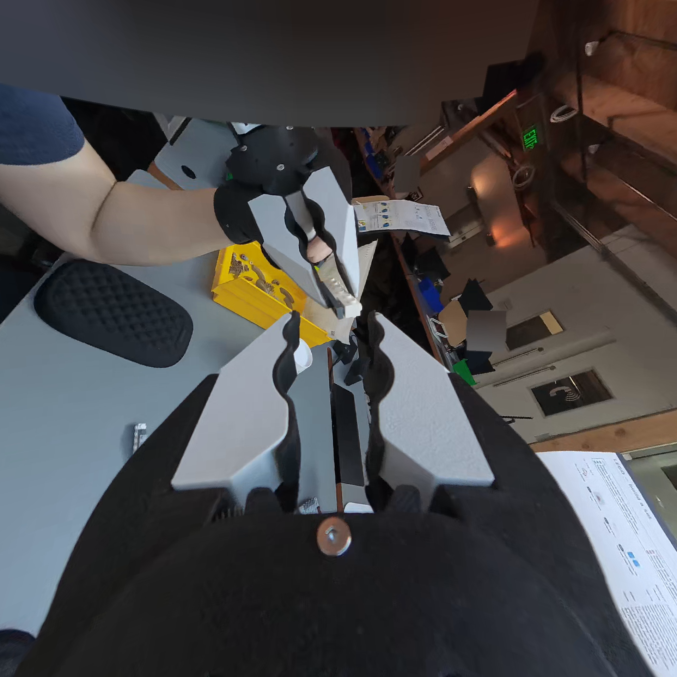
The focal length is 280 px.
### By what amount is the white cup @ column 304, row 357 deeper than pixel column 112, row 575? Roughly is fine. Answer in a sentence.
Relative to pixel column 112, row 575, the white cup @ column 304, row 357 is further back by 48 cm.

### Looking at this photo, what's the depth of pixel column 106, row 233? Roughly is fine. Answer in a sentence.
The camera sees pixel column 106, row 233 at a depth of 34 cm.

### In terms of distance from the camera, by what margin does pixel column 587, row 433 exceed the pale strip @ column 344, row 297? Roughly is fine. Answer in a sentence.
The difference in camera distance, pixel column 587, row 433 minus the pale strip @ column 344, row 297, is 201 cm.

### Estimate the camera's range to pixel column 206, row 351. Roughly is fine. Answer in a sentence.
Pixel column 206, row 351 lies at roughly 51 cm from the camera.

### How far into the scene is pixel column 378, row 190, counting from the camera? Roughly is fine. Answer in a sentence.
The estimated depth of pixel column 378, row 190 from the camera is 432 cm.

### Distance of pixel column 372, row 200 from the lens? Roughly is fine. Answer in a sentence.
The camera depth at pixel column 372, row 200 is 134 cm.

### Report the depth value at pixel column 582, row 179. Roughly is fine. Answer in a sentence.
The photo places pixel column 582, row 179 at a depth of 437 cm.

